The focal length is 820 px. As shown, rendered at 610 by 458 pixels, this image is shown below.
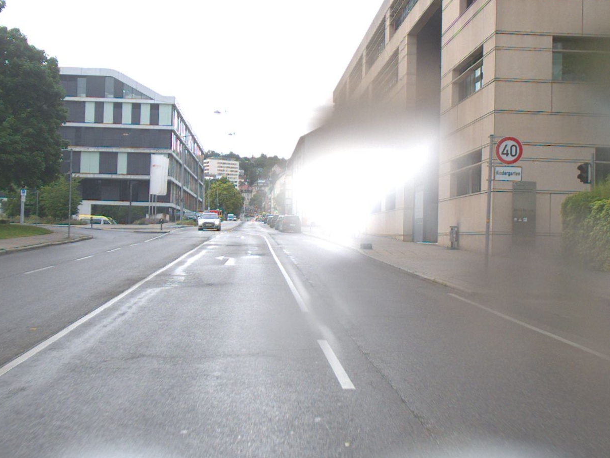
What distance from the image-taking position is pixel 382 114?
61.7 metres

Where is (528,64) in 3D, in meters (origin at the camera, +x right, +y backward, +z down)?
(8.92, -32.64, -6.25)

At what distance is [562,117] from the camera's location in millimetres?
32700

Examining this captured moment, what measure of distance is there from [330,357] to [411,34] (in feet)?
148

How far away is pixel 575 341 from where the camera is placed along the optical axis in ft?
35.3

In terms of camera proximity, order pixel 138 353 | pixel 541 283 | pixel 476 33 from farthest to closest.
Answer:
pixel 476 33 → pixel 541 283 → pixel 138 353

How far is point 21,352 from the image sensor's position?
8.73 meters

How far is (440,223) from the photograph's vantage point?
136ft

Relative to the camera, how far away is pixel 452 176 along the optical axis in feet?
130

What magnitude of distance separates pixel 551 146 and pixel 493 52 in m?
4.30

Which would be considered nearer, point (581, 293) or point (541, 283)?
point (581, 293)

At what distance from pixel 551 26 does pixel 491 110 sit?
393 cm

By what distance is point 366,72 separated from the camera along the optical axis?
2815 inches

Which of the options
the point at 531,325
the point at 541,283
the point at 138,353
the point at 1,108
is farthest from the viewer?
the point at 1,108

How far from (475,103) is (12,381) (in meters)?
30.6

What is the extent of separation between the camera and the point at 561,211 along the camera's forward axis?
86.1 feet

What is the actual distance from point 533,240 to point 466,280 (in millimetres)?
13119

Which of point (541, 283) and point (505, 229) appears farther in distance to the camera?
point (505, 229)

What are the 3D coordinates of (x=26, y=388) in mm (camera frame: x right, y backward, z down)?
(-2386, -6965, 1302)

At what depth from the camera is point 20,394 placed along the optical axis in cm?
673

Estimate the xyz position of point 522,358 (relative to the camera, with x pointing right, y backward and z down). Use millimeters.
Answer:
(2410, -9159, 1364)

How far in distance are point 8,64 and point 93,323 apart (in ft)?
157

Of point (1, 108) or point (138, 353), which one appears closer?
point (138, 353)
